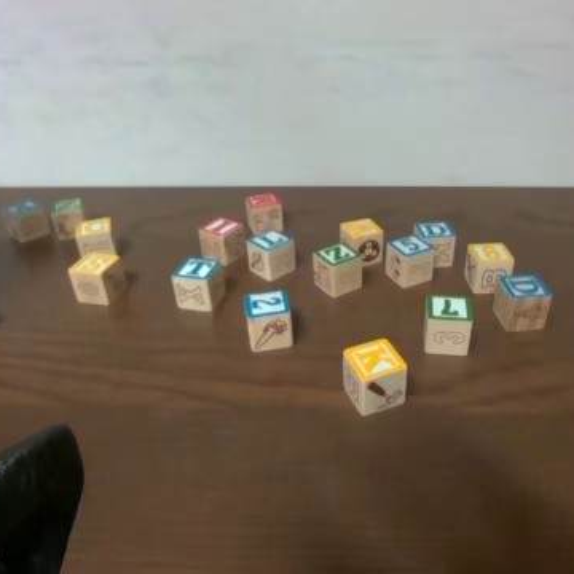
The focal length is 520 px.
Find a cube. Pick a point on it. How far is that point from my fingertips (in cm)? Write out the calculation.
Where the fingertips would meet: pixel (333, 474), depth ≈ 9.5 cm
Cube: pixel (373, 361), depth ≈ 31.1 cm
Ahead = object depth - fingertip depth = 31.1 - 9.5 = 21.6 cm
Right of the fingertips ≈ 2.4 cm
Down from the fingertips ≈ 1.1 cm
Distance = √(ahead² + right² + down²) = √(21.6² + 2.4² + 1.1²) = 21.8 cm
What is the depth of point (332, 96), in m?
0.562
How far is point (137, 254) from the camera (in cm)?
48.6
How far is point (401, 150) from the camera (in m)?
0.593
